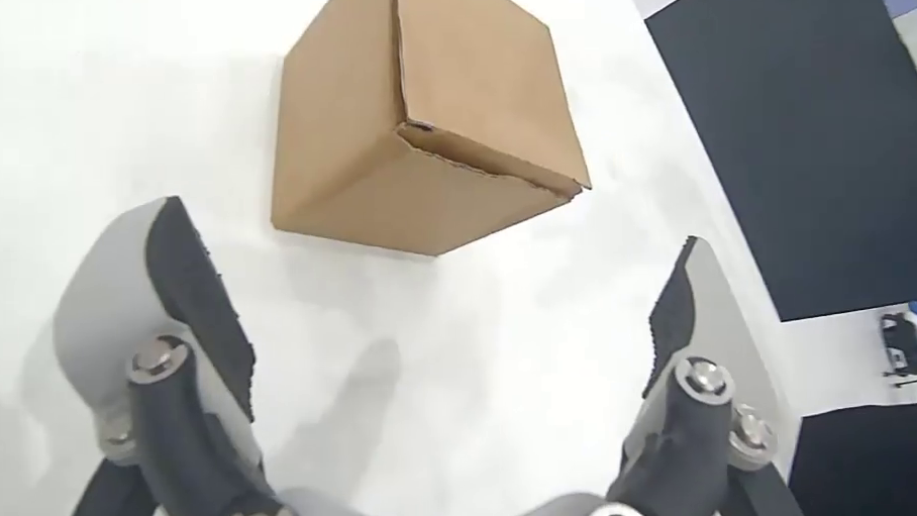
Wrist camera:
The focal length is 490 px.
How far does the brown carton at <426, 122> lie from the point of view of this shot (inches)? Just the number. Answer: 5.2
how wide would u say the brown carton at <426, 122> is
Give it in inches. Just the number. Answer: 4.6
